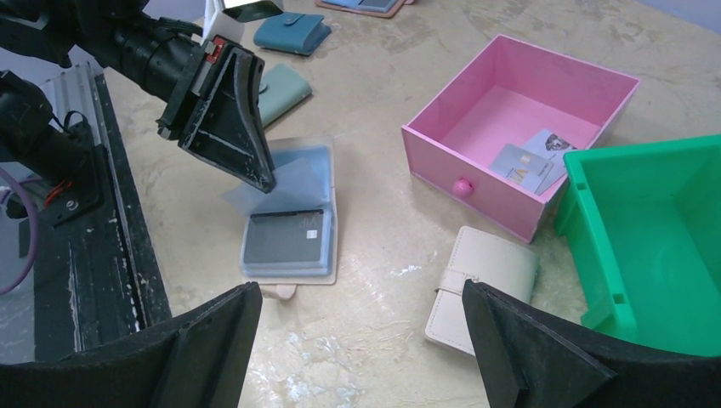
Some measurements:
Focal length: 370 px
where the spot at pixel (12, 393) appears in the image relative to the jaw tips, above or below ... below
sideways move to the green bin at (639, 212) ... 10.2 inches to the right
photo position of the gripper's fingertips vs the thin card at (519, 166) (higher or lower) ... lower
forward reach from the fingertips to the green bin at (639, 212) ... 6.4 inches
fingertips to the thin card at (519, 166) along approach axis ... 9.2 inches
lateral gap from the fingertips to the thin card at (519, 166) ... 6.6 inches to the right
